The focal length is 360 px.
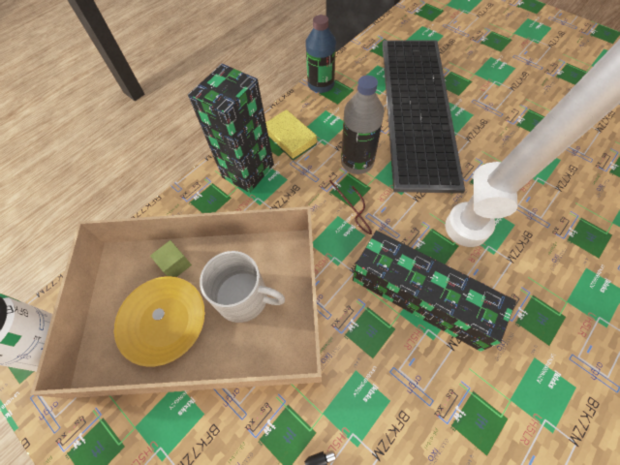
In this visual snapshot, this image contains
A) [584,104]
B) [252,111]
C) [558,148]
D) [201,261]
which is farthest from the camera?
[201,261]

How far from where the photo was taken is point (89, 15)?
156.5 cm

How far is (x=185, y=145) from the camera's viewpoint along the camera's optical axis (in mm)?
1812

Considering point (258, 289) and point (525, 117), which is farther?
point (525, 117)

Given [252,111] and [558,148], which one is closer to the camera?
[558,148]

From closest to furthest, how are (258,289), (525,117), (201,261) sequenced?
(258,289)
(201,261)
(525,117)

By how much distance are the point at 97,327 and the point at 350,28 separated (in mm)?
1415

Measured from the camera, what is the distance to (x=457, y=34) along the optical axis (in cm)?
89.6

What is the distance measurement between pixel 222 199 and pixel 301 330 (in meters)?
0.295

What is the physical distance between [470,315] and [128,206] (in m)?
1.580

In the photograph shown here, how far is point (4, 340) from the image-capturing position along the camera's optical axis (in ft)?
1.482

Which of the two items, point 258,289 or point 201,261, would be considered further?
point 201,261

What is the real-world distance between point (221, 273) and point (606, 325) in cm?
60.8

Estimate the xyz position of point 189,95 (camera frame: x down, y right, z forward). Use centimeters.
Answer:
(-20.2, -17.7, 53.1)

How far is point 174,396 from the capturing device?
1.745 feet

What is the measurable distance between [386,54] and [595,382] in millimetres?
751

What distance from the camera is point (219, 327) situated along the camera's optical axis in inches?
22.60

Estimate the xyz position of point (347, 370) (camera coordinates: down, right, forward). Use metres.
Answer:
(0.207, 0.056, 0.541)

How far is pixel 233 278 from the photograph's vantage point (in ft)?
1.994

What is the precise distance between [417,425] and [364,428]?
2.88 inches

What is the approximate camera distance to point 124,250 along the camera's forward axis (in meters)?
0.644

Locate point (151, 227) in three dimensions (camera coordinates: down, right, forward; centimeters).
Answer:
(-0.9, -26.8, 61.0)

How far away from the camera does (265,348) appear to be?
557 mm
